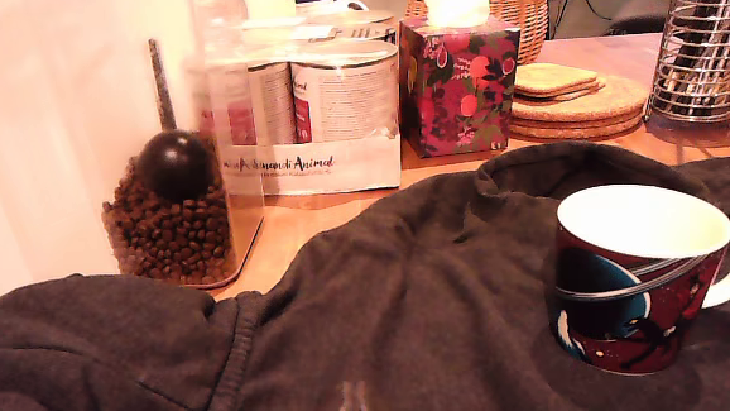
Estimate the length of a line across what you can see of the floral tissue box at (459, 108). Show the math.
True size ≈ 13.3 cm
Edge pixels: (459, 28), (459, 154)
Apparent size = 154 - 28 = 126 px
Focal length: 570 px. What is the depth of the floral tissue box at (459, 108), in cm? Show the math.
Depth = focal length × true size / apparent size = 570 × 13.3 / 126 = 60.2 cm
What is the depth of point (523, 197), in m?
0.454
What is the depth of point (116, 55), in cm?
35.9
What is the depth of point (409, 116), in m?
0.670
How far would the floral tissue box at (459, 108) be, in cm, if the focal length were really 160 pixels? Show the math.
Depth = focal length × true size / apparent size = 160 × 13.3 / 126 = 16.9 cm
